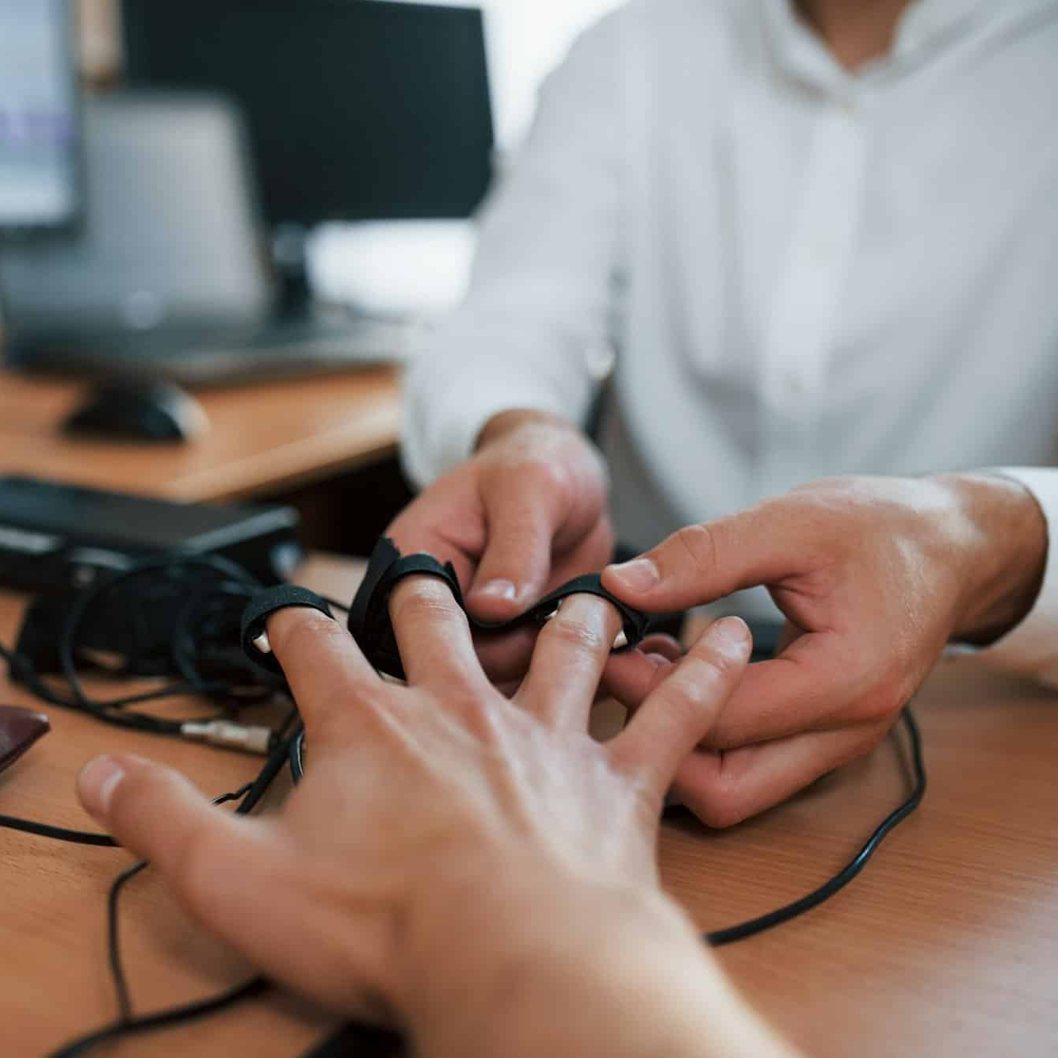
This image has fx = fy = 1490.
- Say whether the white dress shirt sleeve at column 532, row 271 sits closer to the lens than the white shirt cuff at column 480, row 395 does. True or false?
- False
- Estimate the real-world distance between the white dress shirt sleeve at column 532, row 271 and the black polygraph device at column 71, row 532. Round it. Tell me briefly.
- Somewhere around 17 inches.
- Distance from the white shirt cuff at column 480, row 395 to the computer mouse at column 138, row 414? Round it. Tell me briefly.
- Approximately 10 inches.
- Tell me if the black polygraph device at column 71, row 532 is farther away than the computer mouse at column 138, row 414. True or false?
- False
